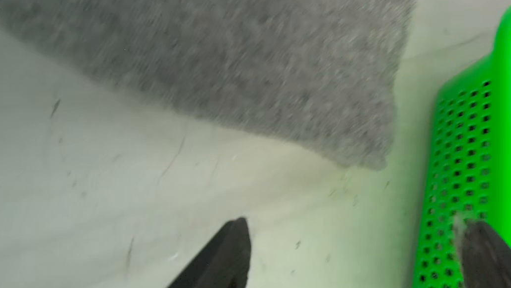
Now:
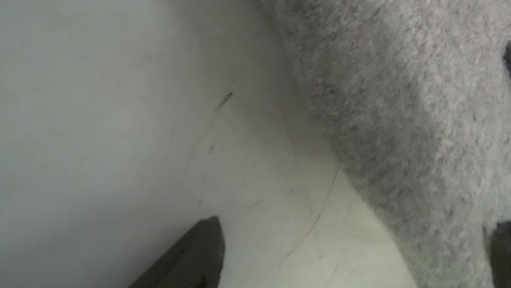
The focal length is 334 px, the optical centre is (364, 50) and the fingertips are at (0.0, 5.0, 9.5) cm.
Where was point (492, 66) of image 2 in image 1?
out of view
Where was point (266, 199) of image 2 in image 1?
[126, 149]
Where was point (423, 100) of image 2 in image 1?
[191, 35]
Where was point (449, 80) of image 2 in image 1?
[213, 6]
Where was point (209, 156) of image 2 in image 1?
[62, 145]
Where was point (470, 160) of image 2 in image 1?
[269, 50]
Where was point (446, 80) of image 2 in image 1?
[210, 7]
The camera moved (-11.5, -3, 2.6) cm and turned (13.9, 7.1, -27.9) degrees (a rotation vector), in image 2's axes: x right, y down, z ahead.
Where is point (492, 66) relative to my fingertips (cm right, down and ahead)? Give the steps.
Match in image 1: out of view, so can't triangulate
Estimated depth ~ 15.7 cm
Right of the camera = (x - centre x) * depth / focal length = (492 - 364) * 15.7 / 334 = 6.0 cm
Down from the camera = (y - centre y) * depth / focal length = (66 - 50) * 15.7 / 334 = 0.8 cm
Offset = (right, down, depth) - fingertips = (6.0, 0.8, 15.7) - (0.0, 5.0, 9.5) = (6.0, -4.2, 6.2) cm
Would closing now pinch that exact spot? no
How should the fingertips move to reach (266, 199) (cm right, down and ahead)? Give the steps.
Match in image 1: (126, 149)
Lens distortion: small
Corrected for the turn = (126, 149) rotated by (-13.9, -7.1, 27.9) degrees = (-5, 95)
Shift in x = -5 - 266 = -271 px
Pixels from centre = -5 - 364 = -369 px
Depth = (focal length * move right - pixels from centre * move ahead) / shift = (334 * (-11.5) - (-369) * 2.6) / (-271) = (-3841 - (-959.4)) / (-271) = -2881.6 / (-271) = 10.6 cm
Right of the camera ~ -3.1 cm
Down from the camera ~ 4.4 cm
Offset = (right, down, depth) - fingertips = (-3.1, 4.4, 10.6) - (0.0, 5.0, 9.5) = (-3.1, -0.6, 1.1) cm
Would closing now pinch that exact spot? maybe
